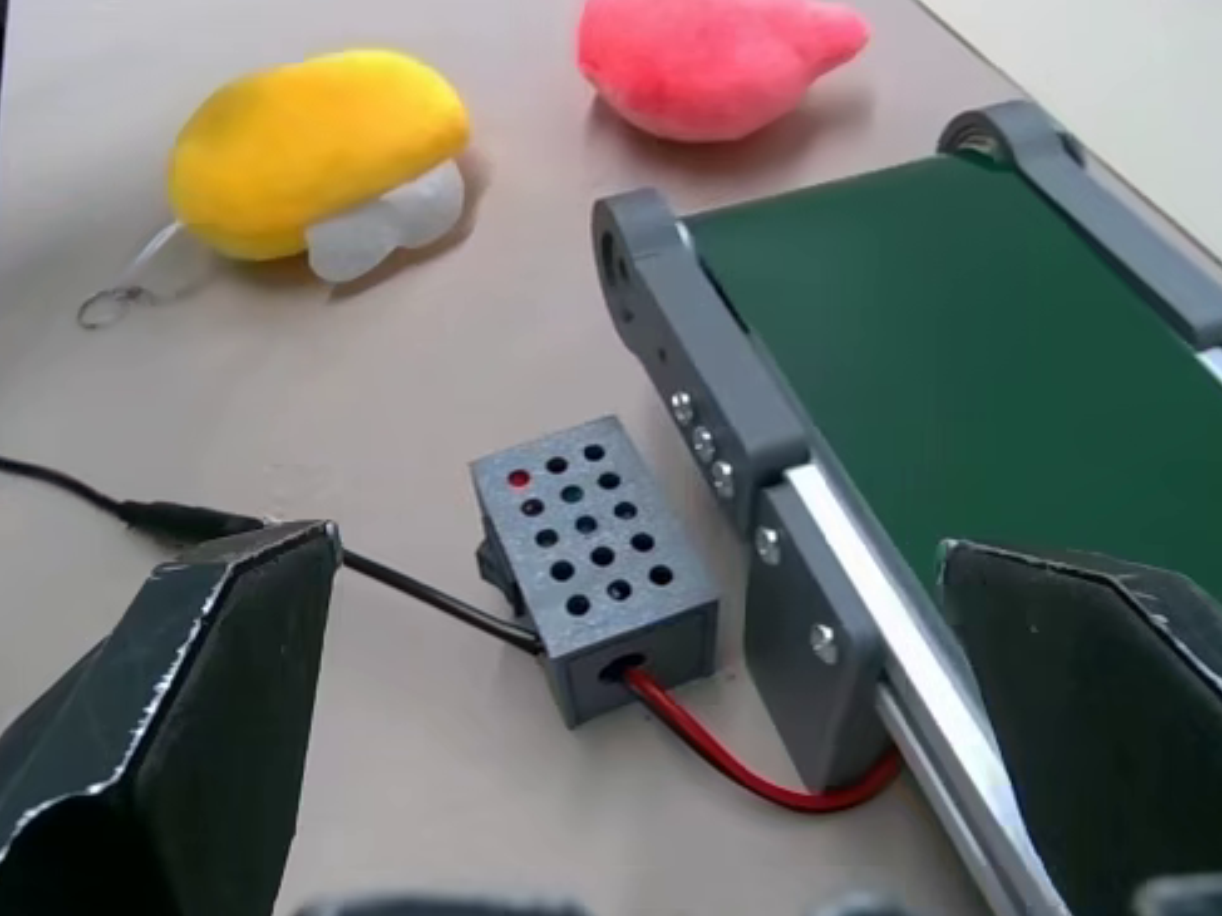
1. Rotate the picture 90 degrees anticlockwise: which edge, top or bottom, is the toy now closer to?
bottom
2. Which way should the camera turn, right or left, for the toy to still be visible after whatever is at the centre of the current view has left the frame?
left
